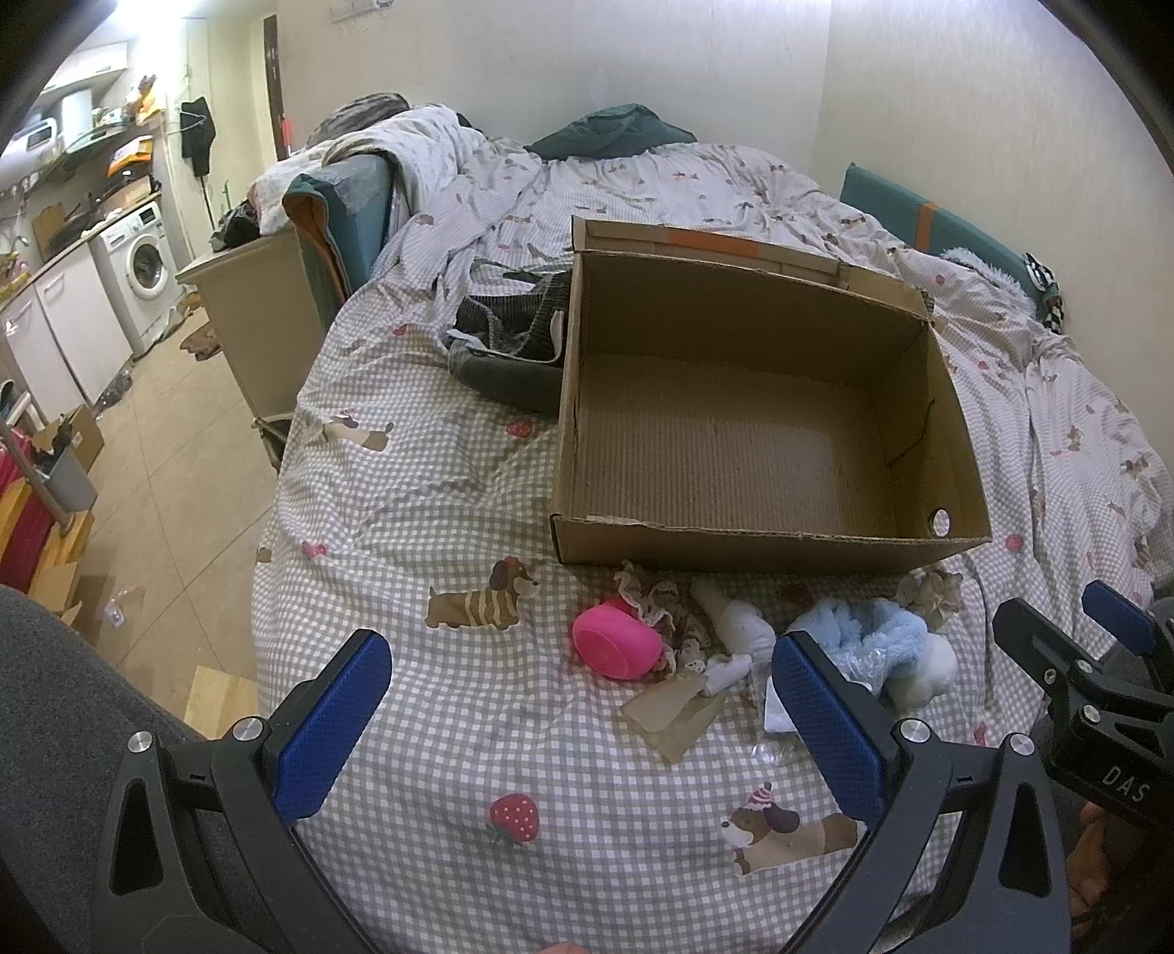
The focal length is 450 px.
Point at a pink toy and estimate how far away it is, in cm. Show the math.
Pixel: (613, 641)
Edge pixels: (585, 611), (647, 673)
Apparent size = √((647 − 585)² + (673 − 611)²) = 88 px
True size ≈ 4.6 cm
Distance from the camera = focal length × true size / apparent size = 450 × 4.6 / 88 = 23.5 cm
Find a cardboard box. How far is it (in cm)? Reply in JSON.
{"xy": [760, 405], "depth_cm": 34.2}
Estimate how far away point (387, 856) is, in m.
0.15
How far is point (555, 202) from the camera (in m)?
0.86
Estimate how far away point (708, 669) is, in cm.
22.6
